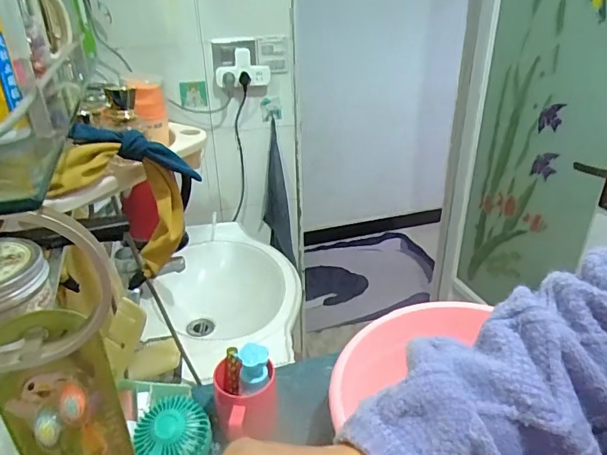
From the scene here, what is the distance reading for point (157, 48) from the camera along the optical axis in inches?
46.48

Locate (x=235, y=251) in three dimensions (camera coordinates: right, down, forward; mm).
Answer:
(-163, 57, 1141)

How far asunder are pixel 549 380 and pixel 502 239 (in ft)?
4.39

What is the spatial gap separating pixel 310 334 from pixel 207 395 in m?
1.21

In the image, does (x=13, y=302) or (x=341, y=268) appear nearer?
(x=13, y=302)

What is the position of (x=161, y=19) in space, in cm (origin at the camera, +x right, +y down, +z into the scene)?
(-33.5, -48.9, 112.4)

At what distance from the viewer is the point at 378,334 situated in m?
0.65

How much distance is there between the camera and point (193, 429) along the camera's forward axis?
50.2cm

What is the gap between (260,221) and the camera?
1451 millimetres

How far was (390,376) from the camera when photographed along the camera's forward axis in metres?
0.65

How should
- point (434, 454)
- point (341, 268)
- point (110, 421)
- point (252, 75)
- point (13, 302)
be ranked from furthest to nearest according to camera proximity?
point (341, 268) > point (252, 75) > point (110, 421) > point (13, 302) > point (434, 454)

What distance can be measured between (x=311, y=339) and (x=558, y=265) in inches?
36.94

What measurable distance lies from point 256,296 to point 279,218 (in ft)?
1.33

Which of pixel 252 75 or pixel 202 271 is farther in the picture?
pixel 252 75

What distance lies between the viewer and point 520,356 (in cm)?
26.5

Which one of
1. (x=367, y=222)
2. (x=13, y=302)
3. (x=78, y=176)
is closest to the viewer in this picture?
(x=13, y=302)

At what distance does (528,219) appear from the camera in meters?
1.39

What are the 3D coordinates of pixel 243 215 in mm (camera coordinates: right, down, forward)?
(-182, -36, 1440)

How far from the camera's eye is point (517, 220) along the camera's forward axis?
4.659 feet

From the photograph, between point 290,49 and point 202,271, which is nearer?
point 202,271

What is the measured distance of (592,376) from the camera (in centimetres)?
25.8

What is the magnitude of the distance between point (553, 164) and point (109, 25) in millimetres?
1180

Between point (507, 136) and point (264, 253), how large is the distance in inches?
30.39
